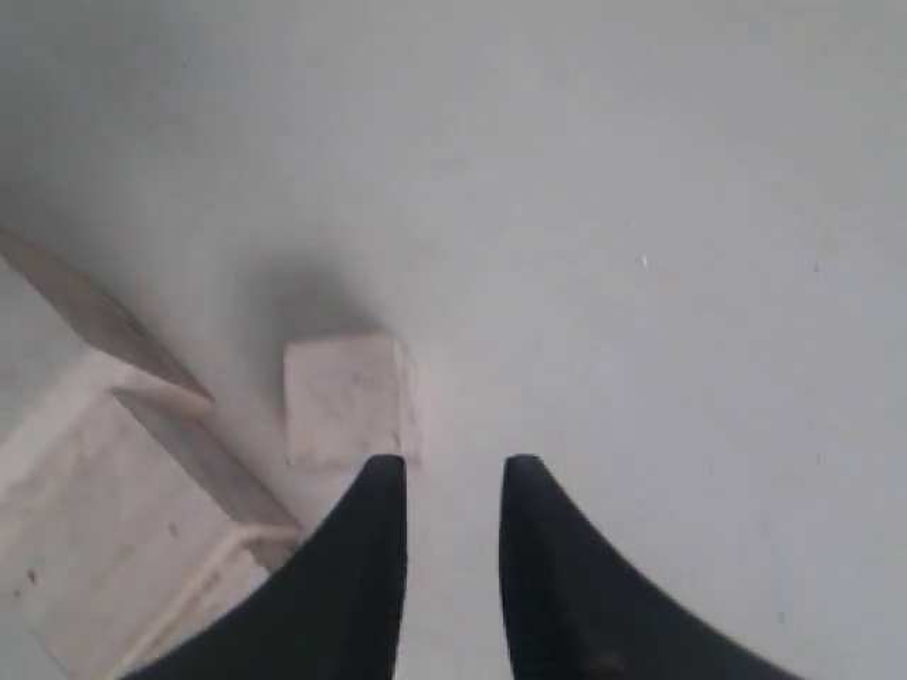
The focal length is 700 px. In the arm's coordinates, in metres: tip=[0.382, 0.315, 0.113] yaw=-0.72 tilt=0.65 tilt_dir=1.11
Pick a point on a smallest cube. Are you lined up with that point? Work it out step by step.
Smallest cube: at (347, 401)
Going straight down, the gripper lands at: (514, 500)
Offset right in the image ≈ -0.051 m
Offset up in the image ≈ 0.030 m
Image right, in the arm's axes = (cos(yaw), sin(yaw)) = (cos(-0.72), sin(-0.72)) = (0.752, -0.659)
Image up, in the arm's axes = (-sin(yaw), cos(yaw)) = (0.659, 0.752)
Move = offset right · image right + offset up · image up = -0.051 · (0.752, -0.659) + 0.030 · (0.659, 0.752) = (-0.019, 0.056) m
Target = tip + move = (0.382, 0.315) + (-0.019, 0.056) = (0.363, 0.371) m
Distance to move = √((-0.019)² + 0.056²) = 0.059 m
Lined up (within 0.02 m)? 0.059 ≥ 0.02, so no
